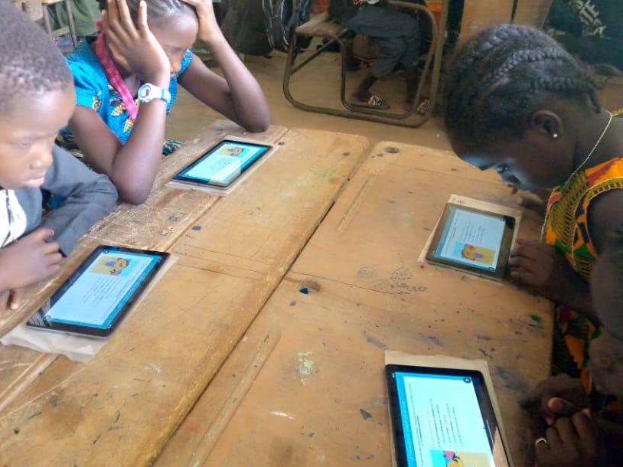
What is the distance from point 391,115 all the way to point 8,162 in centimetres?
315

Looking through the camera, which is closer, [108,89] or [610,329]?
[610,329]

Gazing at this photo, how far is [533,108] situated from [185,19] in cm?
88

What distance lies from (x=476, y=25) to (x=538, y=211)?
2462 millimetres

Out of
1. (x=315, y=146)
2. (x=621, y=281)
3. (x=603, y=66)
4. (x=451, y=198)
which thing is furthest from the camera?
(x=603, y=66)

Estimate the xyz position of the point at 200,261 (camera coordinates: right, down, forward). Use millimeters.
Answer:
(-219, 55, 1091)

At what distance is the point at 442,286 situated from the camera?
1.07 meters

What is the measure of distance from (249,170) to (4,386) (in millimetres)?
829

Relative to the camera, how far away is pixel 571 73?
1115 millimetres

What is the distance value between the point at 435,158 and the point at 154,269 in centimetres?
89

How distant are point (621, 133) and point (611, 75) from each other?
2.46 m

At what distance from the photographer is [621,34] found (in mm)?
3289

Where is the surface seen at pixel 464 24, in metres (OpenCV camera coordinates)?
(0.93, -1.27, 3.45)

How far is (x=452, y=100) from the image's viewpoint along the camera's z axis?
119 cm

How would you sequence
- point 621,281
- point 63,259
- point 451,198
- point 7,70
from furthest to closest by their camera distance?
1. point 451,198
2. point 63,259
3. point 7,70
4. point 621,281

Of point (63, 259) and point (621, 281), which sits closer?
point (621, 281)

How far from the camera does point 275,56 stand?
5147 mm

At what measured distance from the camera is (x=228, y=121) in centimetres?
182

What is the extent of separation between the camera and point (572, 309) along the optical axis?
1.08m

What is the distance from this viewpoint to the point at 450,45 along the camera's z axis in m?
4.20

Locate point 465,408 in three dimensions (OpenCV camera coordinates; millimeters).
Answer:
(222, 252, 798)

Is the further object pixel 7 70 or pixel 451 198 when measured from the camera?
pixel 451 198

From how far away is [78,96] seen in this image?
4.75 feet
